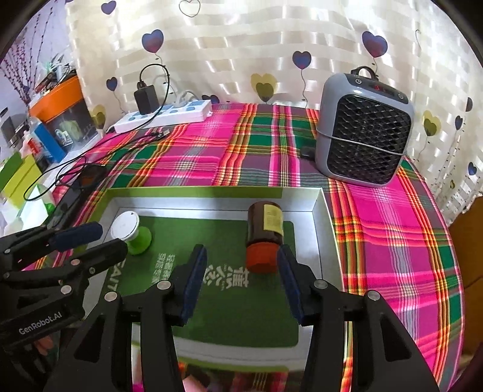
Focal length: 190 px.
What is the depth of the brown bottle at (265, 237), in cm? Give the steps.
Physical span ≈ 2.7 cm
Edges: (247, 236), (282, 238)
Span in the image = sqrt((282 - 247)^2 + (238 - 236)^2) = 35 px
Distance = focal length * physical span / span in the image = 190 * 2.7 / 35 = 14.7 cm
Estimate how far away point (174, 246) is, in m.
0.169
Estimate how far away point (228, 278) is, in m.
0.147
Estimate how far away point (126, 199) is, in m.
0.195
